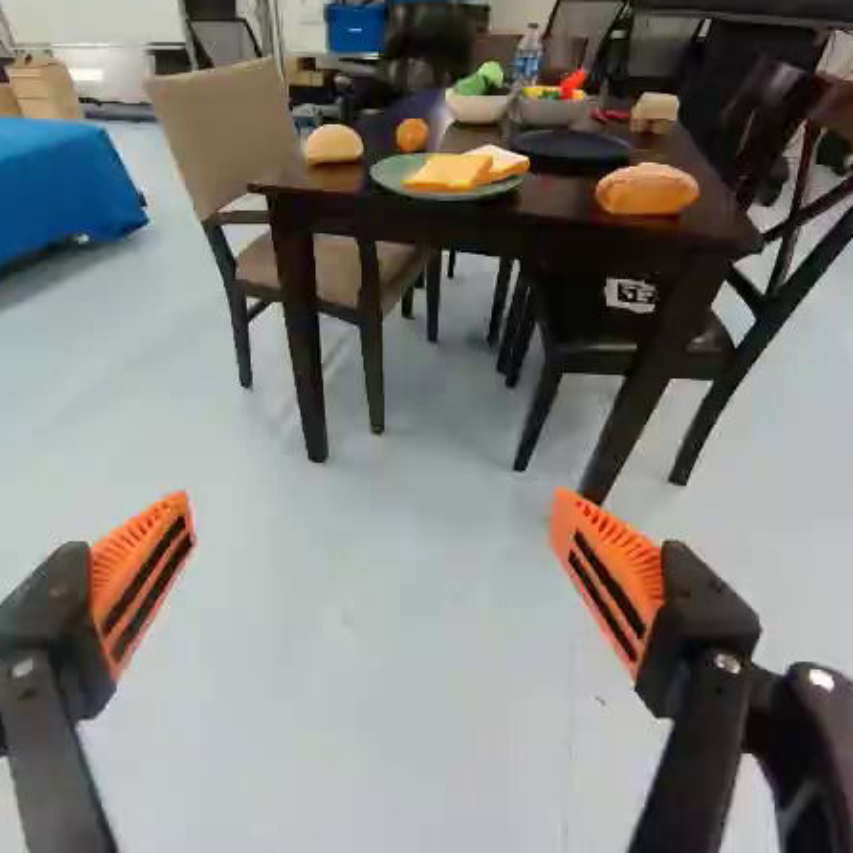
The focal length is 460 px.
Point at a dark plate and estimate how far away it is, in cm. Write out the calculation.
Position in the image: (570, 150)
Edge pixels: (511, 148), (629, 156)
Size in the image = √((629 − 511)² + (156 − 148)²) = 118 px
Actual size ≈ 22.1 cm
Depth = focal length × actual size ÷ size in the image = 460 × 22.1 ÷ 118 = 86.2 cm
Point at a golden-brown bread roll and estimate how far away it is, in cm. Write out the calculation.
Position in the image: (647, 190)
Edge pixels: (646, 163), (646, 215)
Size in the image = 215 − 163 = 52 px
Actual size ≈ 7.3 cm
Depth = focal length × actual size ÷ size in the image = 460 × 7.3 ÷ 52 = 64.6 cm
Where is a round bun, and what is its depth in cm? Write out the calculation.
Position in the image: (333, 144)
Edge pixels: (303, 145), (362, 145)
Size in the image = 362 − 303 = 59 px
Actual size ≈ 10.6 cm
Depth = focal length × actual size ÷ size in the image = 460 × 10.6 ÷ 59 = 82.6 cm
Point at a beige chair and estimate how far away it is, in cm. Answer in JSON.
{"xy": [220, 136], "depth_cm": 105.7}
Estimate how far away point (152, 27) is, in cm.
393.4
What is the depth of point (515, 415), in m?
1.332
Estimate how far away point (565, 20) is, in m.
2.751
